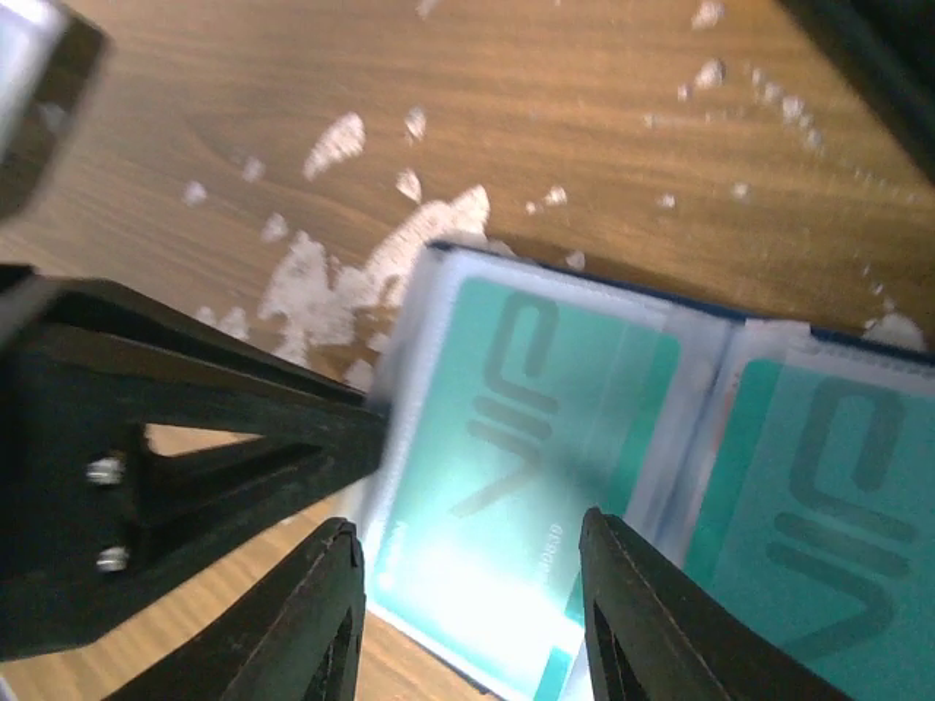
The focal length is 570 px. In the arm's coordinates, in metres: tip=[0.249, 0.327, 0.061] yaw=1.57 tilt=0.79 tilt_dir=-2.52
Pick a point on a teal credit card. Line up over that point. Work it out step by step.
Teal credit card: at (544, 402)
Where the gripper would land: (550, 523)
Error right in the image ~ 0.000 m
Error up in the image ~ 0.026 m
Image right, in the arm's axes = (cos(yaw), sin(yaw)) = (cos(1.57), sin(1.57)) = (0.001, 1.000)
Image up, in the arm's axes = (-sin(yaw), cos(yaw)) = (-1.000, 0.001)
Move = error right * image right + error up * image up = 0.000 * (0.001, 1.000) + 0.026 * (-1.000, 0.001) = (-0.026, 0.000) m
Target = tip + move = (0.249, 0.327) + (-0.026, 0.000) = (0.223, 0.327) m
Distance to move = sqrt((-0.026)**2 + 0.000**2) = 0.026 m
Already lined up (within 0.02 m)? 0.026 >= 0.02, so no
